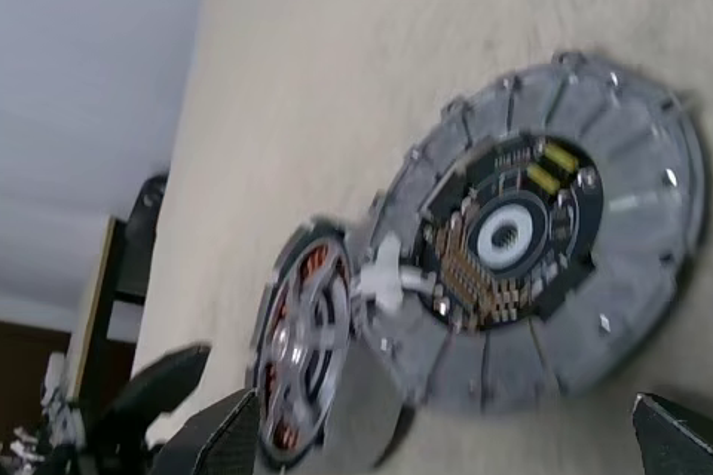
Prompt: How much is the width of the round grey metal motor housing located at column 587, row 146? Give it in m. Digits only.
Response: 0.083

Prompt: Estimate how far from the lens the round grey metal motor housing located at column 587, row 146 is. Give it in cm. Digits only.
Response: 11.5

